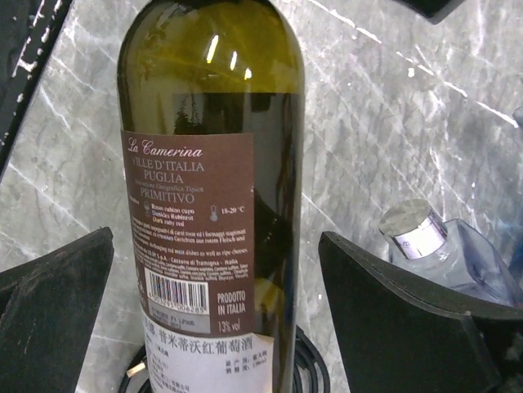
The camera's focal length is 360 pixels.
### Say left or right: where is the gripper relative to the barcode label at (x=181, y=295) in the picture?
Right.

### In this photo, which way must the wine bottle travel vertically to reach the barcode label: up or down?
Down.

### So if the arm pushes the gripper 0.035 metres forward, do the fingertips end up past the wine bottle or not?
Yep.

